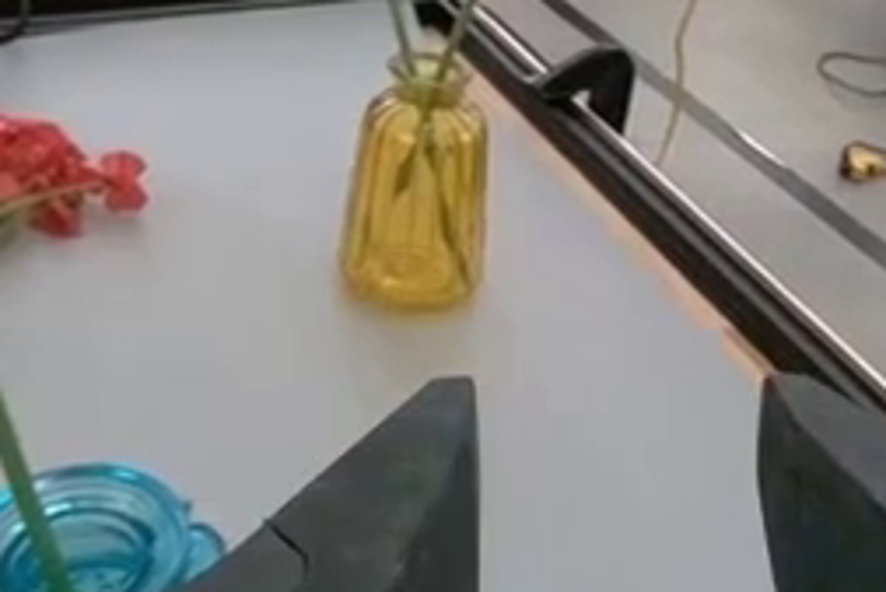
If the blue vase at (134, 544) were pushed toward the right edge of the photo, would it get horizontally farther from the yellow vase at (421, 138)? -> no
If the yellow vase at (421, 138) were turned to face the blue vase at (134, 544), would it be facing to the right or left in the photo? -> left
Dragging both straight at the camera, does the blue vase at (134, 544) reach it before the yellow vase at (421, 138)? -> yes
